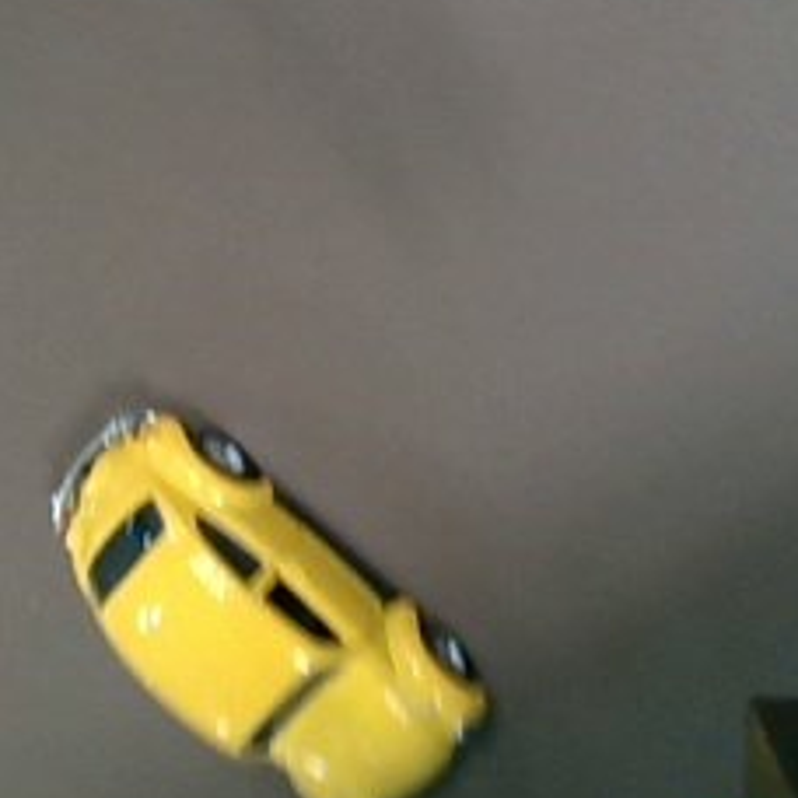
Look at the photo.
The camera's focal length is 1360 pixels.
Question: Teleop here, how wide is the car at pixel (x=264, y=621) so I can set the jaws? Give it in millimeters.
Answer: 50 mm.

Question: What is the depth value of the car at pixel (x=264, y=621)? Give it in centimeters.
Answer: 29.1 cm.

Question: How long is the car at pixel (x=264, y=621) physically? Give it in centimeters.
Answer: 11.2 cm.

